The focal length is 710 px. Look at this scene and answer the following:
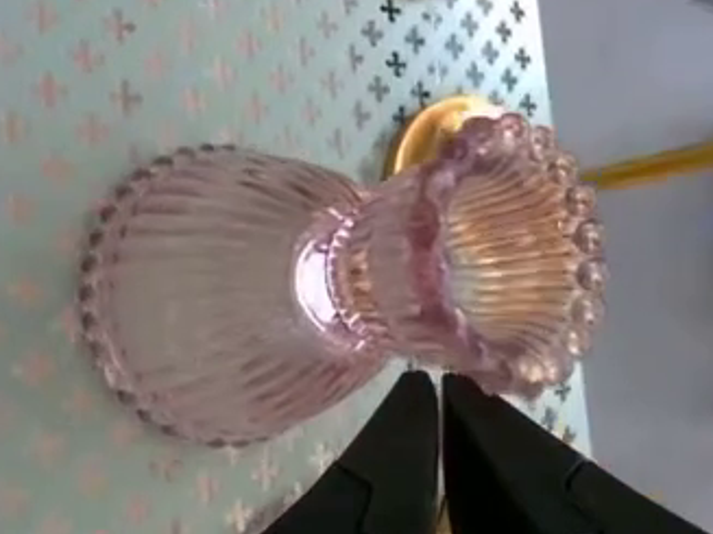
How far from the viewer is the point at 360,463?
0.247ft

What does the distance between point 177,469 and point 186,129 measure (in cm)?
7.7

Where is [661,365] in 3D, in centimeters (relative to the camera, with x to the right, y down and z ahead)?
(88.2, 28.3, 200.6)

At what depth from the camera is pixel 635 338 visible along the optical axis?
1.938 meters

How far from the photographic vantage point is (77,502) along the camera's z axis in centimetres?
14.4

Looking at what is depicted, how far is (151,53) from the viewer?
6.49 inches

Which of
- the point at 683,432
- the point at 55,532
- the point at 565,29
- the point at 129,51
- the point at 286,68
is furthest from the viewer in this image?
the point at 683,432

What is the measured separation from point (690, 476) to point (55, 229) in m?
2.252

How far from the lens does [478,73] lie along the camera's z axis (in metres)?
0.229

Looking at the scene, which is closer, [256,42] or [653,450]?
[256,42]

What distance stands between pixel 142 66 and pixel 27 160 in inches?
1.35

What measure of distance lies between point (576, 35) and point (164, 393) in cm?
190.8

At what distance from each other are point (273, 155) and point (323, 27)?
1.63 inches

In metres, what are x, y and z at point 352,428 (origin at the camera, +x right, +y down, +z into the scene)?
(-0.001, 0.042, 0.186)

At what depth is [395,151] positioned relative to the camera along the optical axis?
0.660ft

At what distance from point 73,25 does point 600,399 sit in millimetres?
1851

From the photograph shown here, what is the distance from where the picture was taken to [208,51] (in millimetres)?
173

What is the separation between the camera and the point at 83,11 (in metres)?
0.157

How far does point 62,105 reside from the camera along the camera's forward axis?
15.2 cm

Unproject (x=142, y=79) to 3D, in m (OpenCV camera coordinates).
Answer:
(-0.048, -0.042, 0.163)

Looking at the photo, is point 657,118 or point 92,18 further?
point 657,118

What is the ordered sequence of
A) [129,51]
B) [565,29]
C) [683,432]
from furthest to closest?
[683,432], [565,29], [129,51]

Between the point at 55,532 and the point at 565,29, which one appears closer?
the point at 55,532
